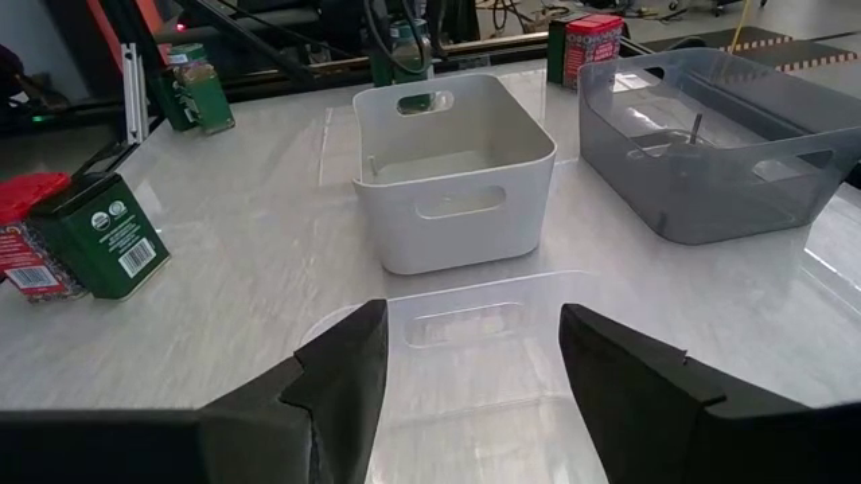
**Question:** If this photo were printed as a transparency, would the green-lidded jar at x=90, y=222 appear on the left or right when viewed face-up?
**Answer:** left

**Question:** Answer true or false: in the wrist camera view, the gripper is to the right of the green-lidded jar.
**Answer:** true

